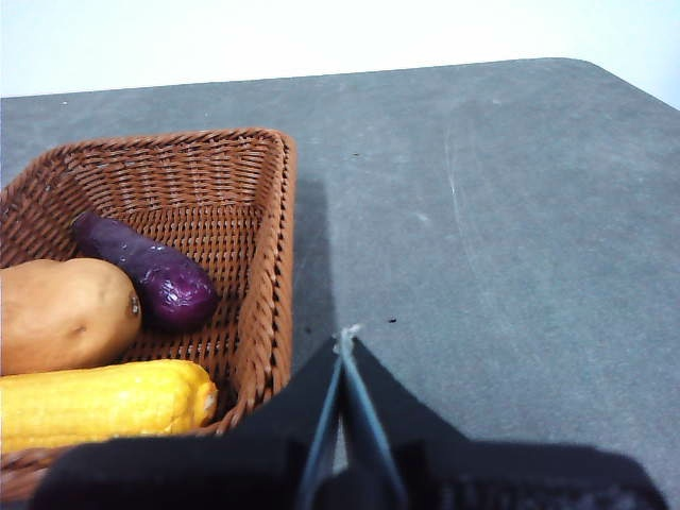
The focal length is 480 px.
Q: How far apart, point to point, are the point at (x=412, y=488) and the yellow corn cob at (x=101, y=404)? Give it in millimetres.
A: 169 mm
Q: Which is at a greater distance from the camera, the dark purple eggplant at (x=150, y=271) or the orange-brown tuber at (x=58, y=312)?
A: the dark purple eggplant
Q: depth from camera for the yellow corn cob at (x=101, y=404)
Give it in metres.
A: 0.190 m
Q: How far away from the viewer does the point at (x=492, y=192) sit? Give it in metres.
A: 0.414 m
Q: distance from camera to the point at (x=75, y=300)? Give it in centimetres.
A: 22.2 cm
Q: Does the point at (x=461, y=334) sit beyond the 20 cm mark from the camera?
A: yes
